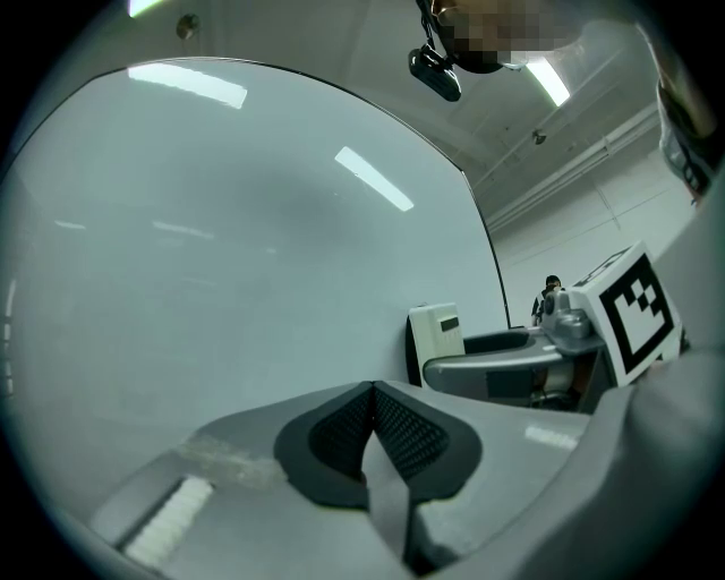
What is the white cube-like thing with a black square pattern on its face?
It is a visual tracking marker, mounted by the other gripper.
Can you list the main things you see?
Whiteboard, eraser, grippers, patterned marker cube, ceiling lights, people
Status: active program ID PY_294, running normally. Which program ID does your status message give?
PY_294
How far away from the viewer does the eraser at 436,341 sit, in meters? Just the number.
0.140
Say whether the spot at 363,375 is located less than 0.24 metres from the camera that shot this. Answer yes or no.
yes
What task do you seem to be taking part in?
Wiping a whiteboard, it seems
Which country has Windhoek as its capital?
Namibia
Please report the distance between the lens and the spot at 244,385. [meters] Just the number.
0.105
